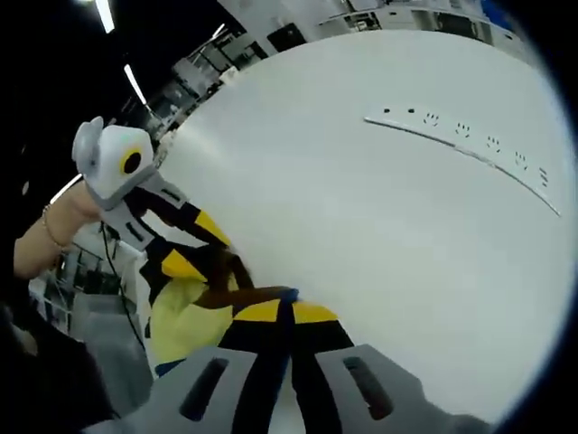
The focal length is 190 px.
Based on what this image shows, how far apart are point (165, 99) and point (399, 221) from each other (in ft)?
21.587

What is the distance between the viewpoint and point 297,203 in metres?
0.206

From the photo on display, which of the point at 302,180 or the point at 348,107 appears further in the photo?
the point at 348,107

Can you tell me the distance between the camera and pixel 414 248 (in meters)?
0.122

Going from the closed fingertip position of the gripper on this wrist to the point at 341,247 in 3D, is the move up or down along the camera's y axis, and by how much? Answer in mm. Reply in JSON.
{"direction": "up", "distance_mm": 31}

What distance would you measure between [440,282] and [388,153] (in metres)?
0.135

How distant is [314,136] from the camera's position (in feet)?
0.815

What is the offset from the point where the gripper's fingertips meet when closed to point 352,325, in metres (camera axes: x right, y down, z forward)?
(0.039, 0.025, -0.008)

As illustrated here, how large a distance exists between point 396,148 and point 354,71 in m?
0.252

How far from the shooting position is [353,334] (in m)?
0.116

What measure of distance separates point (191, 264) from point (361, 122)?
0.843ft

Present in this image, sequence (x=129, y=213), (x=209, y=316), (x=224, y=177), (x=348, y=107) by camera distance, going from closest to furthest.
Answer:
(x=209, y=316)
(x=129, y=213)
(x=348, y=107)
(x=224, y=177)

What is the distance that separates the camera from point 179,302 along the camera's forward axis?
0.164 m

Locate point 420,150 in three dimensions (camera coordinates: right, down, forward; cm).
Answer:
(13.7, -6.9, 15.0)

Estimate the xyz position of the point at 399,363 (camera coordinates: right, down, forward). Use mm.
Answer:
(79, 101, 86)

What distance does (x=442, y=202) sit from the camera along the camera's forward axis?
120mm

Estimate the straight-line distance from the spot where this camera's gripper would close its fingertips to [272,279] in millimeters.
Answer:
55

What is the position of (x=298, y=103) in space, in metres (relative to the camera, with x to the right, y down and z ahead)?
(0.025, -0.221, 0.323)

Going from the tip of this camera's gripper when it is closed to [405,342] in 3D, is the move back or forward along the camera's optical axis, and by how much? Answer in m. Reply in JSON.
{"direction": "back", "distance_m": 0.035}

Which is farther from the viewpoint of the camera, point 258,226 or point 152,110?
point 152,110

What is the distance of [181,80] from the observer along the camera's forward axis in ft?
13.453

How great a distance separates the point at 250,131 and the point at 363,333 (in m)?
0.394

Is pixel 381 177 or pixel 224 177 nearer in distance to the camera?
pixel 381 177

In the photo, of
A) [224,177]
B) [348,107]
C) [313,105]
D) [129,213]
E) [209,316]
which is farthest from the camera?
[224,177]

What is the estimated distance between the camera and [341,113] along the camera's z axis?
0.241m

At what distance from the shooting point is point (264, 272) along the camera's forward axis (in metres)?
0.185

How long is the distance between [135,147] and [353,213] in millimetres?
205
